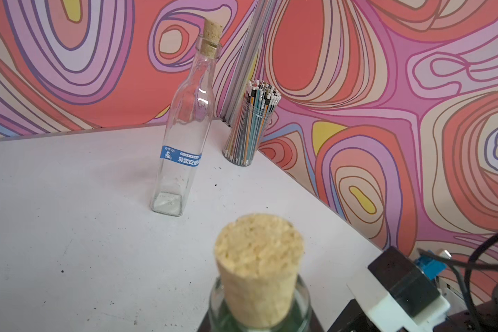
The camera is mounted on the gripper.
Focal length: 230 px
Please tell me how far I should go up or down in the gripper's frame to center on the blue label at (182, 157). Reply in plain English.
The up/down offset of the blue label at (182, 157) from the tool axis, in the tool frame, is 31 mm down.
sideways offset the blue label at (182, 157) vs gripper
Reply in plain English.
The lateral shift required before the jaws line up with the blue label at (182, 157) is 104 mm to the left.
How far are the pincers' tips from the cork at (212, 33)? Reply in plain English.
From the fingertips, the distance to the cork at (212, 33) comes to 276 mm.
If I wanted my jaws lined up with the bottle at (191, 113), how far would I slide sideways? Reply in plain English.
Relative to the jaws, the side-to-side position of the bottle at (191, 113) is 83 mm to the left.
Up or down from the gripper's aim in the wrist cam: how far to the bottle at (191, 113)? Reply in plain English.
The TCP, moving up or down in the tool frame to center on the bottle at (191, 113), needs to go 28 mm up.
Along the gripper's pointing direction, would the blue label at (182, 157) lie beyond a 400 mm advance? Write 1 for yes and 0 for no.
0
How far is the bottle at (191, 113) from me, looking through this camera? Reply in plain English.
From the lens, the bottle at (191, 113) is about 298 mm away.
